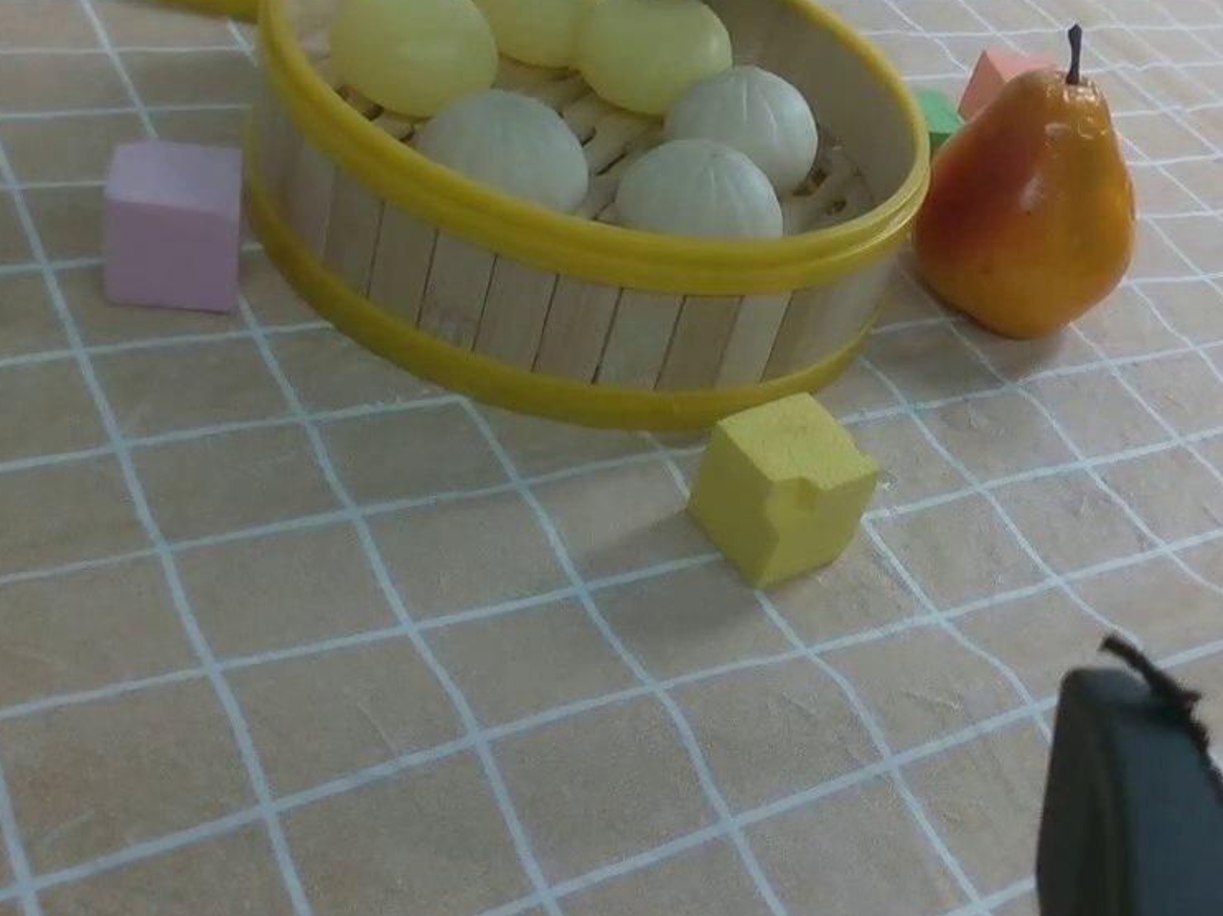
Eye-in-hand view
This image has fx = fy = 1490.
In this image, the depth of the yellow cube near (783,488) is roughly 390mm.
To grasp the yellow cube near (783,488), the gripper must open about 48mm.
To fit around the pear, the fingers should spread 81mm.
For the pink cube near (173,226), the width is 36mm.
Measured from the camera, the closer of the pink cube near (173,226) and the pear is the pink cube.
